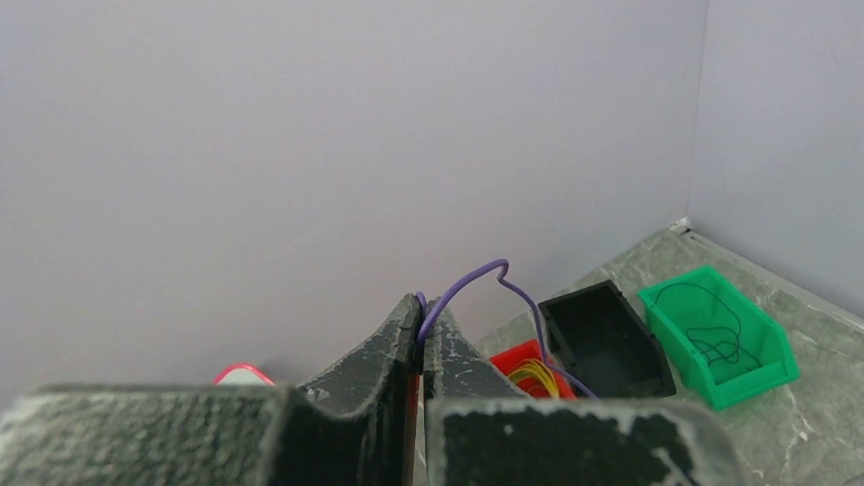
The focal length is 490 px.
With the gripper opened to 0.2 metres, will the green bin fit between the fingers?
yes
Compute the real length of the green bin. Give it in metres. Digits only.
0.187
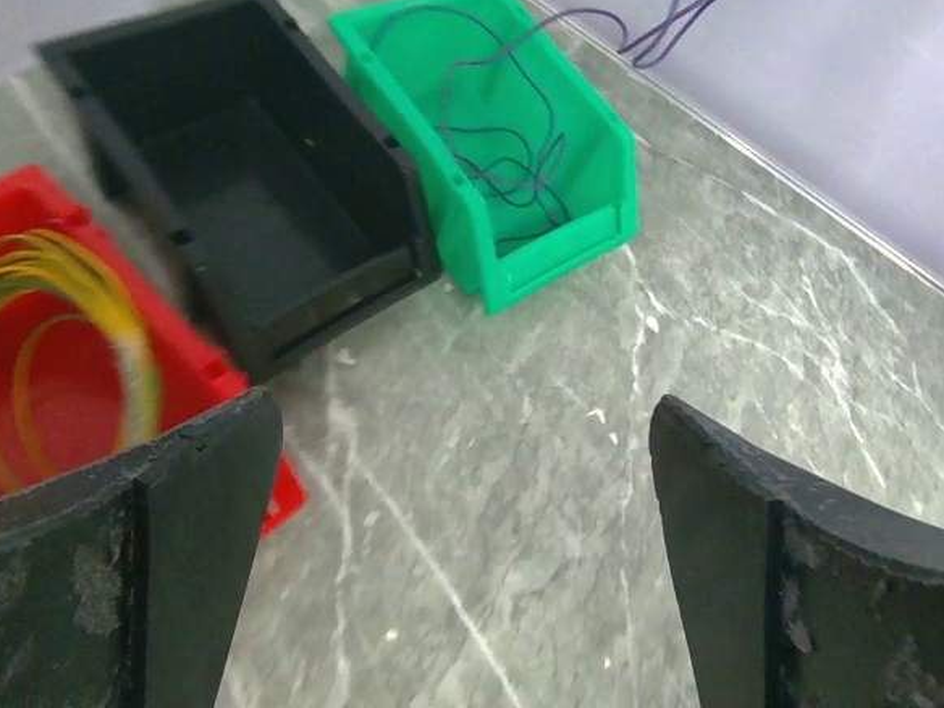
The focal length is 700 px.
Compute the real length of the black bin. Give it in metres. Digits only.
0.184
